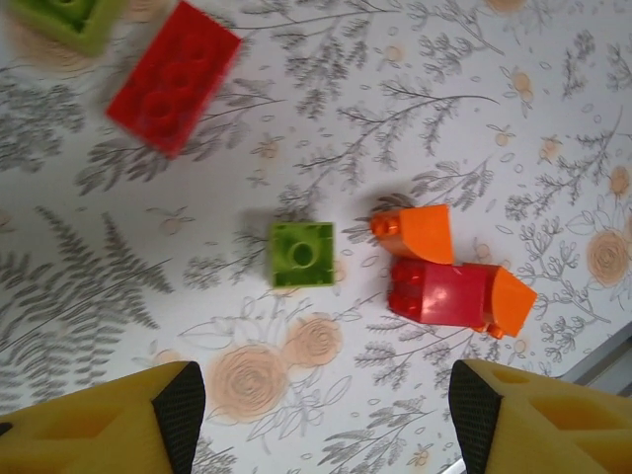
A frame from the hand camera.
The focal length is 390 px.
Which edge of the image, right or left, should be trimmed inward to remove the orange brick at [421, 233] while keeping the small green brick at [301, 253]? right
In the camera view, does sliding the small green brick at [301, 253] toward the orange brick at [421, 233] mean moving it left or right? right
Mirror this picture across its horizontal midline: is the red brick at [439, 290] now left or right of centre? right
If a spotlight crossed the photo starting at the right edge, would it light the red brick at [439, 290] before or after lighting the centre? before
